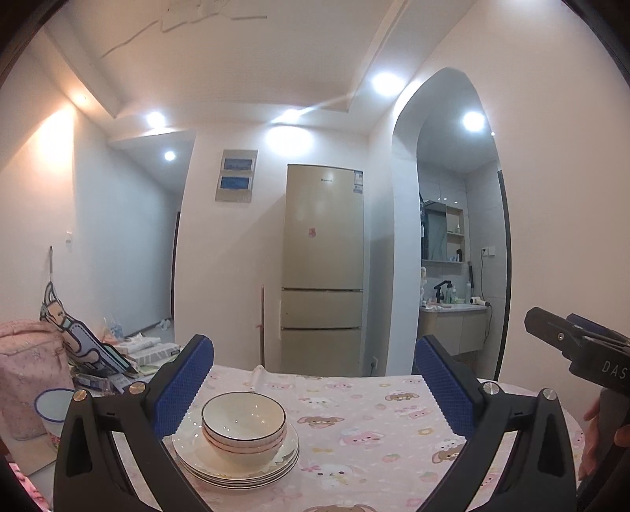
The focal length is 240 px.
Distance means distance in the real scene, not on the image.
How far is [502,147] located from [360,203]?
1003 millimetres

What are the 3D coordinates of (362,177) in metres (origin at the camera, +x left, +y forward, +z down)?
(-0.325, 1.567, -0.613)

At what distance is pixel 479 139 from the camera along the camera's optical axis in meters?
1.656

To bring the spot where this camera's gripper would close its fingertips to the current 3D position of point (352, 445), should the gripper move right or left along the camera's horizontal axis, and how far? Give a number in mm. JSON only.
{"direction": "right", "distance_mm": 70}

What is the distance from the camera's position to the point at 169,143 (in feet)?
6.783

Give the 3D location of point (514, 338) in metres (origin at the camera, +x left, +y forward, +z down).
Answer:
(-0.718, 0.618, 0.258)

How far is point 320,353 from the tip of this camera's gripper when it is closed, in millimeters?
1434

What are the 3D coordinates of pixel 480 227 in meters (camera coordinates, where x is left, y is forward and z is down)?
(-1.750, 2.094, -0.408)

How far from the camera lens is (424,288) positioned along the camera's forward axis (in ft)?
6.991

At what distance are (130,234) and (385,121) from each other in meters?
3.257

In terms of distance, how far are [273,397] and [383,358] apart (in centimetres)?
134.9

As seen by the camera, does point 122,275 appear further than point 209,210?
Yes

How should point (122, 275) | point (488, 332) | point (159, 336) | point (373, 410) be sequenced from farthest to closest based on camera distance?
point (159, 336) → point (122, 275) → point (488, 332) → point (373, 410)

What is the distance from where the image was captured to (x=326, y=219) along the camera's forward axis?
4.967ft

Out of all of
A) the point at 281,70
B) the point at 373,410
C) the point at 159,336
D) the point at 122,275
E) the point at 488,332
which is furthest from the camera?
the point at 159,336

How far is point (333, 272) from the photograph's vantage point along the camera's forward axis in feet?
4.934

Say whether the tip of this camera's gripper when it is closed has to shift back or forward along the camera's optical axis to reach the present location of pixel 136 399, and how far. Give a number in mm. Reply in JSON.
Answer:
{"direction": "back", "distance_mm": 77}

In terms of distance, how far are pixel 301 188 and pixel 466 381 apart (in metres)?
1.536

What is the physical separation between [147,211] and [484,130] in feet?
13.986

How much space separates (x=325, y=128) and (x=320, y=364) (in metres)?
2.049

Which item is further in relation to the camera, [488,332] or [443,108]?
[488,332]

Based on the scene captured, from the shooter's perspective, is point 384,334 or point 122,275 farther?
point 122,275

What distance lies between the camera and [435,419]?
0.409m

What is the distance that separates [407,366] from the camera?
1642 mm

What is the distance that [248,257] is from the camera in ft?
6.190

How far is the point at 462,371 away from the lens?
2.82 inches

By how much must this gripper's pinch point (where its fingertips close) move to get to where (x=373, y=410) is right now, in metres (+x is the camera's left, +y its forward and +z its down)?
(-0.138, 0.355, 0.304)
